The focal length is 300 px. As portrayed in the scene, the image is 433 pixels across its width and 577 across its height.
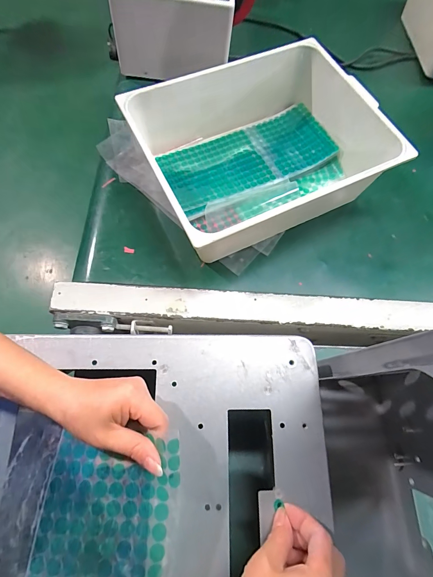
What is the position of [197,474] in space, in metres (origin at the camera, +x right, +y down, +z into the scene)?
(-0.018, 0.172, 0.283)

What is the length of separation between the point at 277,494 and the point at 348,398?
20.7 centimetres

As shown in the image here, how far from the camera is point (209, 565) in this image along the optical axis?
260mm

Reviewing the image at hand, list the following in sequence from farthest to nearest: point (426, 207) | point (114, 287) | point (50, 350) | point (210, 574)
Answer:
1. point (426, 207)
2. point (114, 287)
3. point (50, 350)
4. point (210, 574)

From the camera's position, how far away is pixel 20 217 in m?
1.33

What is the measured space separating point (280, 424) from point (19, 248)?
4.490 feet

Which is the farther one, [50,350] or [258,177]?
[258,177]

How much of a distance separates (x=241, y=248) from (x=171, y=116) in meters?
0.25

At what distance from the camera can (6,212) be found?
1.33m

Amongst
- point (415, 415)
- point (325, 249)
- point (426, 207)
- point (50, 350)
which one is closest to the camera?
point (50, 350)

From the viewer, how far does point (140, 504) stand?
0.808 ft

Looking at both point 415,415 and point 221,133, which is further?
point 221,133

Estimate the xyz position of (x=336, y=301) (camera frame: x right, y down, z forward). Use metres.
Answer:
(0.188, 0.021, 0.479)

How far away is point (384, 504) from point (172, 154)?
62.2cm

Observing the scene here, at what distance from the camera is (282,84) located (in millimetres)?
559

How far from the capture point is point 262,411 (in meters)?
0.30

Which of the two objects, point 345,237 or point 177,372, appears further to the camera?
point 345,237

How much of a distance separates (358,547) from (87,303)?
0.48m

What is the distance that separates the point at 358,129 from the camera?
0.50m

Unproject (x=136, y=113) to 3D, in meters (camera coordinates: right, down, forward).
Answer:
(-0.126, -0.276, 0.481)

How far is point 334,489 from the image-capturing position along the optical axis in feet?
1.32

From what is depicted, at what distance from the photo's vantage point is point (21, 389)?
25.1 centimetres

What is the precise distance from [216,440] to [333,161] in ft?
1.68
